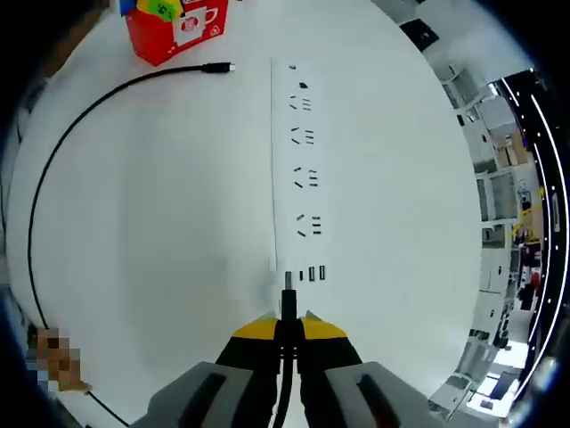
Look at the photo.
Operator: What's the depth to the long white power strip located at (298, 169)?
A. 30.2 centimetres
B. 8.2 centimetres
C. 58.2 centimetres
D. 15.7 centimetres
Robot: D
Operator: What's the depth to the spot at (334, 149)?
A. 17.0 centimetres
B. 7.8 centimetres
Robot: A
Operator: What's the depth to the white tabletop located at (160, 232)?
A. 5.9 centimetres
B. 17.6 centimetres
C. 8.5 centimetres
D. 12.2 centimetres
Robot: D
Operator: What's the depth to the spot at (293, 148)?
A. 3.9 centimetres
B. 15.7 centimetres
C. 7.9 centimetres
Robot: B
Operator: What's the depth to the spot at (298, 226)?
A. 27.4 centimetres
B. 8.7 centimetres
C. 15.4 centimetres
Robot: C
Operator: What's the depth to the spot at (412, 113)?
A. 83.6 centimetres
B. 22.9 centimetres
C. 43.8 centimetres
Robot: B
